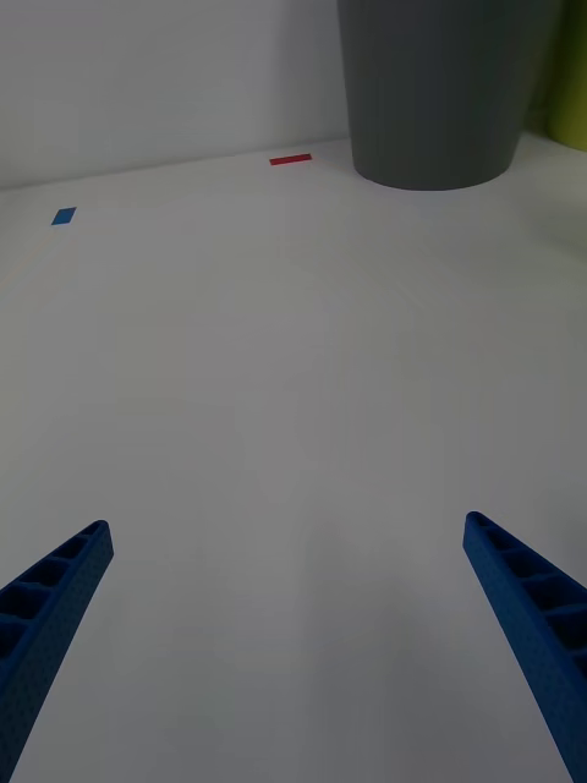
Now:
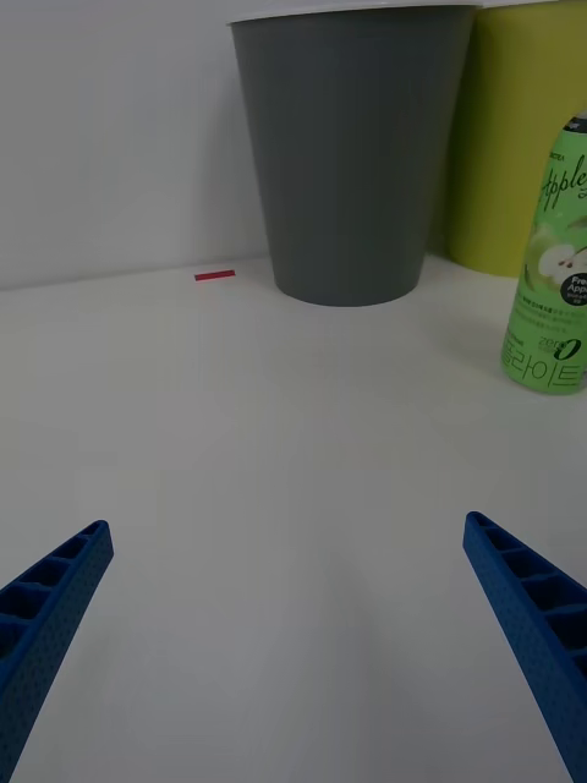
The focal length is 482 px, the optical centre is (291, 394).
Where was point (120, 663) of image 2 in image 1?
[215, 496]
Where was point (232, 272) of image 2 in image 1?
[309, 155]
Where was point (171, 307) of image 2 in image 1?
[248, 192]
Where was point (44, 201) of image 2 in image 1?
[121, 79]
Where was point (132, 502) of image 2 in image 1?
[219, 370]
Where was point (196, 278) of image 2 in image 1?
[271, 163]
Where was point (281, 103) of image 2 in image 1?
out of view
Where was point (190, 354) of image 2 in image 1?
[267, 238]
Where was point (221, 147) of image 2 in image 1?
[302, 8]
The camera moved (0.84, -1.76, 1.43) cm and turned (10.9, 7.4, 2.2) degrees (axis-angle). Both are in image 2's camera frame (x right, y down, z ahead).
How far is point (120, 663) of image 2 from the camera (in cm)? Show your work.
Match in image 1: (215, 496)
Lens distortion: small
Corrected for the turn = (215, 496) rotated by (-10.9, -7.4, -2.2) degrees = (149, 606)
Shift in y = 606 - 663 = -57 px
Pixels from centre = 606 - 394 = 212 px
Depth = (focal length * move down - pixels from centre * move ahead) / shift = (482 * (-1.76) - 212 * 1.43) / (-57) = (-848.32 - 303.16) / (-57) = -1151.48 / (-57) = 20.2 cm
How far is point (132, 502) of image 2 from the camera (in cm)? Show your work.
Match in image 1: (219, 370)
Lens distortion: small
Corrected for the turn = (219, 370) rotated by (-10.9, -7.4, -2.2) degrees = (153, 467)
Shift in y = 467 - 502 = -35 px
Pixels from centre = 467 - 394 = 73 px
Depth = (focal length * move down - pixels from centre * move ahead) / shift = (482 * (-1.76) - 73 * 1.43) / (-35) = (-848.32 - 104.39) / (-35) = -952.71 / (-35) = 27.2 cm
